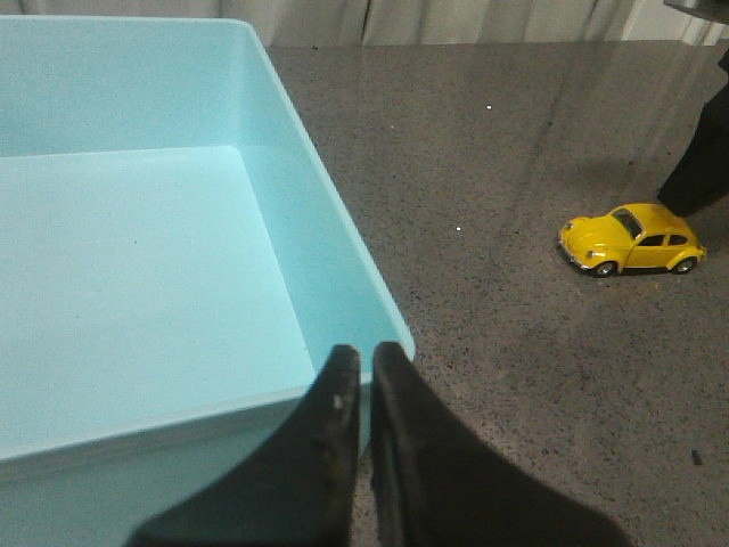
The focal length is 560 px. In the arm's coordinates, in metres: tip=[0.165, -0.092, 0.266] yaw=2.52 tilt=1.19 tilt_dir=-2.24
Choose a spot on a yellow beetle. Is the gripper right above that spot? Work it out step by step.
Yellow beetle: at (639, 234)
Going straight down, the gripper lands: below the image
Gap right in the image ≈ 0.220 m
Gap up in the image ≈ 0.245 m
Image right, in the arm's axes = (cos(yaw), sin(yaw)) = (cos(2.52), sin(2.52)) = (-0.813, 0.582)
Image up, in the arm's axes = (-sin(yaw), cos(yaw)) = (-0.582, -0.813)
Move = gap right * image right + gap up * image up = 0.220 * (-0.813, 0.582) + 0.245 * (-0.582, -0.813) = (-0.321, -0.071) m
Goal = tip + move = (0.165, -0.092) + (-0.321, -0.071) = (-0.156, -0.163) m
Length of the move = sqrt((-0.321)^2 + (-0.071)^2) = 0.329 m
Lined up (within 0.02 m)? 0.329 >= 0.02, so no
